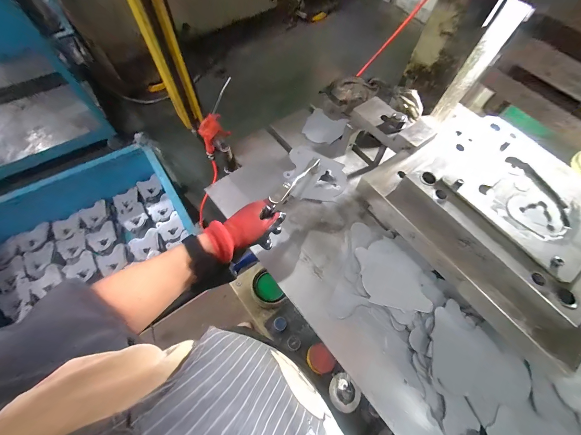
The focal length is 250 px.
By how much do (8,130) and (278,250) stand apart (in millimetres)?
2445

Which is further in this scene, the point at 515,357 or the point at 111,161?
the point at 111,161

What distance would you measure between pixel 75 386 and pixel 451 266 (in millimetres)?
520

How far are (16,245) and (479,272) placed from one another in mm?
1863

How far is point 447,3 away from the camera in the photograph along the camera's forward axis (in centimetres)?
63.5

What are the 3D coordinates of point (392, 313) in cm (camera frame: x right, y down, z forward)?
(20.6, 19.4, 50.9)

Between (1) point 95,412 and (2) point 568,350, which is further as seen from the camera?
(2) point 568,350

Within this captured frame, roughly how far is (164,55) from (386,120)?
0.505 m

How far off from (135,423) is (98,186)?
5.280 ft

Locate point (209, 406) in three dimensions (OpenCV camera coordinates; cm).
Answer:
(-6.0, 14.1, 18.7)

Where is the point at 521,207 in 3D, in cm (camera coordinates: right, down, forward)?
(40.6, -1.8, 44.2)

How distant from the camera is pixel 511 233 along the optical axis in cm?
40.7

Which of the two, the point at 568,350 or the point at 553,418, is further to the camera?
the point at 553,418

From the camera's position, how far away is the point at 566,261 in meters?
0.391

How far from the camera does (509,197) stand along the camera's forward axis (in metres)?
0.450

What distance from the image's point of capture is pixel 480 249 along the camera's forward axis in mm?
417

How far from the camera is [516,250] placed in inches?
15.70

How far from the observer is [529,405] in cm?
45.2

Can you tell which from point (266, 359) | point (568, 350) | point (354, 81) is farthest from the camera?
point (354, 81)

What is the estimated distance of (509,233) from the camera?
1.338ft

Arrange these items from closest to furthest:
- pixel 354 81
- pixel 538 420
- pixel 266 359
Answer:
pixel 266 359, pixel 538 420, pixel 354 81

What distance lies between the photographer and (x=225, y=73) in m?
2.396

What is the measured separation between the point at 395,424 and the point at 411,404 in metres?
0.046
